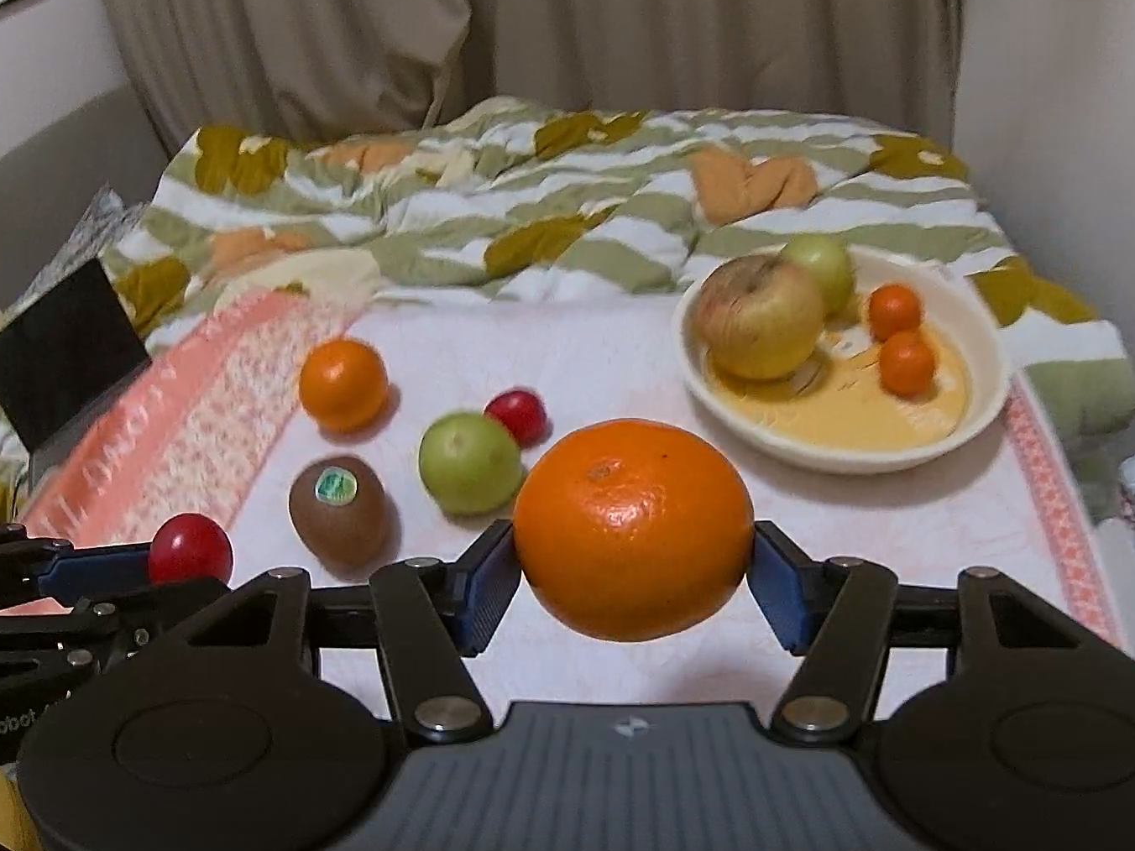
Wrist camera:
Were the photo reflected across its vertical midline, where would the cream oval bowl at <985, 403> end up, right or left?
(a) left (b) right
(a)
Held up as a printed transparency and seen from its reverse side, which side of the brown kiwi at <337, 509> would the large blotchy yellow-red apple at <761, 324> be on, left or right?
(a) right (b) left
(b)
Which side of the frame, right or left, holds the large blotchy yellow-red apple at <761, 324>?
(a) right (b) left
(a)
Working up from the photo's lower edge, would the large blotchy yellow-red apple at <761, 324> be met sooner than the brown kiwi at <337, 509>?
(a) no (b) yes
(a)
